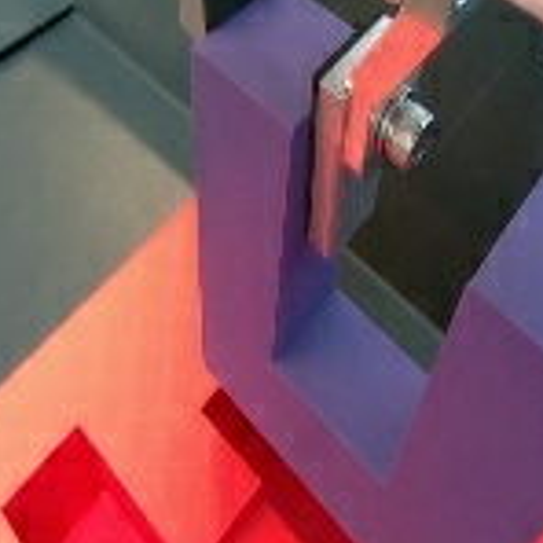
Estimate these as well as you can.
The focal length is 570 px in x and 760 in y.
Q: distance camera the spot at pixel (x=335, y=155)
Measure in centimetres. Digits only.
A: 12.3
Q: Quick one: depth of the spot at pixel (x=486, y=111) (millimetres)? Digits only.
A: 249
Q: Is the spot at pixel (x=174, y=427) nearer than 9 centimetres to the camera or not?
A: Nope
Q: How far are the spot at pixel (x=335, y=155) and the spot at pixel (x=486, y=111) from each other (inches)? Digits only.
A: 6.0
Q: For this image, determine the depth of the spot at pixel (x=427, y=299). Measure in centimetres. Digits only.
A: 29.3
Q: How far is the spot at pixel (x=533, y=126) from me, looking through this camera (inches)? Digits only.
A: 9.4
